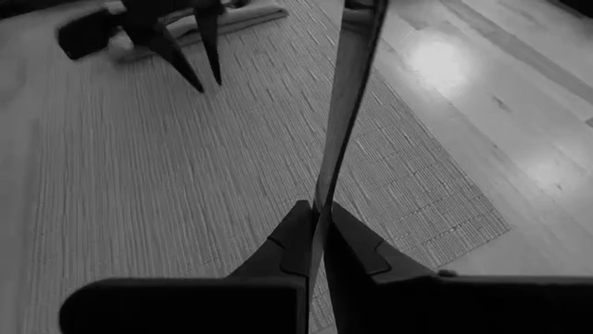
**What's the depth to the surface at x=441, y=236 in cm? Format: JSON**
{"estimate_cm": 23.4}

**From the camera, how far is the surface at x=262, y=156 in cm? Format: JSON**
{"estimate_cm": 28.2}

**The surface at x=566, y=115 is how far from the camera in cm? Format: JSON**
{"estimate_cm": 29.4}

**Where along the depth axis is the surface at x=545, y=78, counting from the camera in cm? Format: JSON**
{"estimate_cm": 32.3}

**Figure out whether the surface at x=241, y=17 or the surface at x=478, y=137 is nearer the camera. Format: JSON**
{"estimate": "surface at x=478, y=137"}

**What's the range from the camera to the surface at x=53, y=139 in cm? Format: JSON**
{"estimate_cm": 30.8}

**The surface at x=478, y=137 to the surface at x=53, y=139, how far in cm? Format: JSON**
{"estimate_cm": 42.4}

